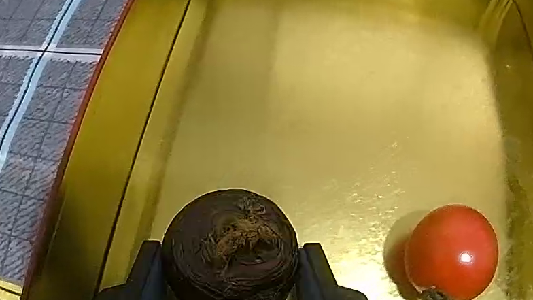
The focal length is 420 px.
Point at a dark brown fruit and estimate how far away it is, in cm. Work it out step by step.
Pixel: (229, 247)
Opposite edges: (164, 247), (296, 258)
Span in pixels = sqrt((296 - 164)^2 + (258 - 247)^2) = 132 px
Actual span ≈ 3.6 cm
Distance from the camera = focal length * actual span / span in pixels = 420 * 3.6 / 132 = 11.5 cm
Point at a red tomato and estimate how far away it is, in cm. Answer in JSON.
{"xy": [452, 253], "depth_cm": 10.5}
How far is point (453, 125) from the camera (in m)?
0.15
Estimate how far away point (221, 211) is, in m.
0.11
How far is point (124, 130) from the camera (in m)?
0.14
